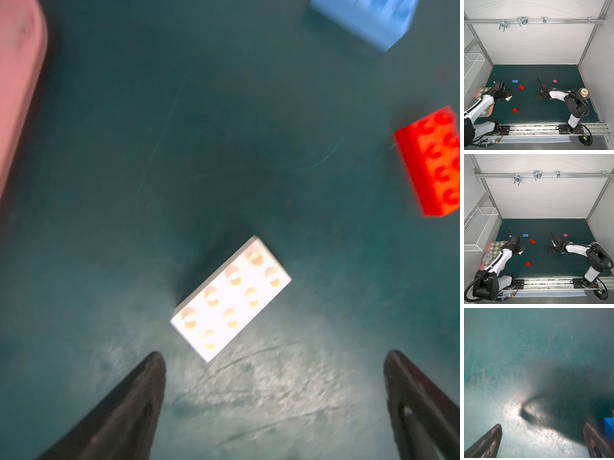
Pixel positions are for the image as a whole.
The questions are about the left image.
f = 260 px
Depth to the surface at (262, 80), please. Answer in a sentence.
Answer:
The camera sees the surface at (262, 80) at a depth of 6.5 in.
How much distance lies between the white brick at (231, 297) and the surface at (26, 355), point to point? Answer in a sentence.
Answer:
A straight line from the white brick at (231, 297) to the surface at (26, 355) would be 4.5 in long.
What distance is the white brick at (231, 297) from the camera at? Tell me briefly.
Answer:
The white brick at (231, 297) sits 6.0 in from the camera.
So how far is the surface at (49, 39) from the surface at (256, 105)? Answer in a sentence.
Answer:
The estimated distance from the surface at (256, 105) to the surface at (49, 39) is 4.6 in.
How far is the surface at (10, 87) located from the surface at (222, 149)? Answer in a sentence.
Answer:
A string stretched from the surface at (10, 87) to the surface at (222, 149) would measure 4.3 in.
How distant is the surface at (262, 80) from the surface at (294, 236)? Answer in a sentence.
Answer:
The distance from the surface at (294, 236) to the surface at (262, 80) is 3.7 in.
Along the viewing direction, how far away is the surface at (294, 236)? Answer in a sentence.
Answer:
Seen from the camera, the surface at (294, 236) lies at a depth of 6.7 in.
